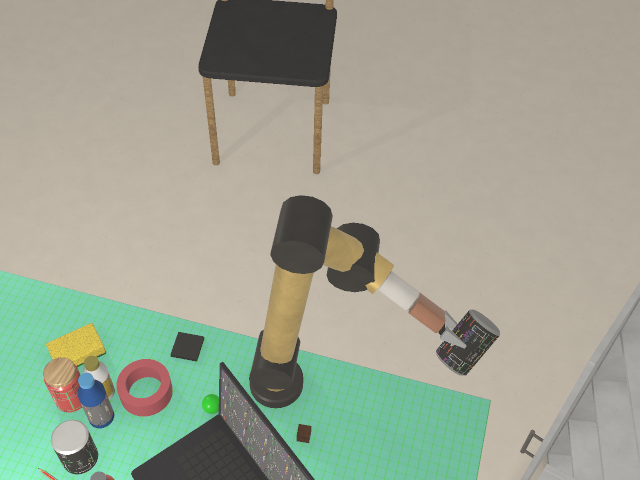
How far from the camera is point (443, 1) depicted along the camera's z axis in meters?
3.754

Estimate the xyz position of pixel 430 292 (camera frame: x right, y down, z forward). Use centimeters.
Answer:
(37.2, 17.7, 277.9)

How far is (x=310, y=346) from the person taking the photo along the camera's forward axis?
103.96 inches

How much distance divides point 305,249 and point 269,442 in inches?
17.72

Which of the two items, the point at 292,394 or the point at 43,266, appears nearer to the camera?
the point at 292,394

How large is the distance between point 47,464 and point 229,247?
1.263 m

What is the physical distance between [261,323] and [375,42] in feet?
4.890

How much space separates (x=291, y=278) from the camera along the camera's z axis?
1444mm

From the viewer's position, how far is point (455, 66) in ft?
11.429

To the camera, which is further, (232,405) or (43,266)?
(43,266)

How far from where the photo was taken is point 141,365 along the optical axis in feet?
5.937

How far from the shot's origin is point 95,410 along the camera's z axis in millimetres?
1702

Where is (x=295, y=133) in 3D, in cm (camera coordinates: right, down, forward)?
(-9.6, -41.5, 322.0)

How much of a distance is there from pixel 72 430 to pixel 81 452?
4.7cm

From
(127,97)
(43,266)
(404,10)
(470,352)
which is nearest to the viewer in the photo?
(470,352)

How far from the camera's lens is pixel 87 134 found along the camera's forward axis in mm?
3189

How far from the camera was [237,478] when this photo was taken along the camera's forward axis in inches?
66.78
